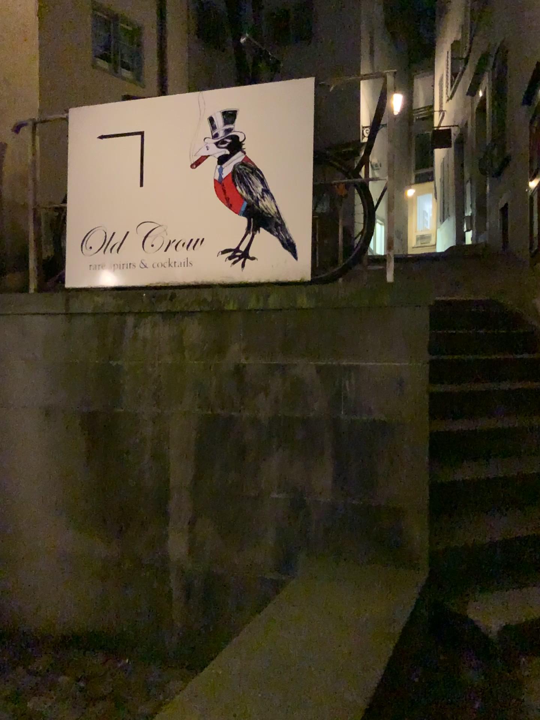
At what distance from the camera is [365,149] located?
328 cm

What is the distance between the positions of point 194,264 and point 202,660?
1.81 meters

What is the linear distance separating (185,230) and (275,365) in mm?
775

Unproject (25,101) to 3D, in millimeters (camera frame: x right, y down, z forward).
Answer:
(-1309, -1348, 3215)

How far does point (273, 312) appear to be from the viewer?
8.62 feet

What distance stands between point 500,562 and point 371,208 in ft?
5.58

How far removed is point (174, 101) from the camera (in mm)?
2852

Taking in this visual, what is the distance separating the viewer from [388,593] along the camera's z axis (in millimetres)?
2232

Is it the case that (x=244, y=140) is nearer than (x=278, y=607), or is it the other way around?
(x=278, y=607)

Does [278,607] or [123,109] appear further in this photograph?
[123,109]

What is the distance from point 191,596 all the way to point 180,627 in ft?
0.53

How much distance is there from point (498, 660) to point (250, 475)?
1198 millimetres

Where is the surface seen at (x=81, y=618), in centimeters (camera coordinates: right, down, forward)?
(-92, 131, 293)

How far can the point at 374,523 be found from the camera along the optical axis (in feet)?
8.23

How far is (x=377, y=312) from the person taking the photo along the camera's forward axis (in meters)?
2.49

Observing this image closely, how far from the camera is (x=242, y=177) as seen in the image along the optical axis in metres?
2.73

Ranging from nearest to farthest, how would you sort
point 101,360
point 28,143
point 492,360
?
point 101,360 → point 28,143 → point 492,360

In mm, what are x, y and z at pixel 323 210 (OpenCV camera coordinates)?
(254, -658, 2787)

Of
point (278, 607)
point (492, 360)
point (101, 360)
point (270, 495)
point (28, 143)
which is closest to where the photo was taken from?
point (278, 607)

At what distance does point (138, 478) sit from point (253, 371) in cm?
77

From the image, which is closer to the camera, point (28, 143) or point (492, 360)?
point (28, 143)

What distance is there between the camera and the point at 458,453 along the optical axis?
11.0 ft

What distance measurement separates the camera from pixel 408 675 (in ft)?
7.03
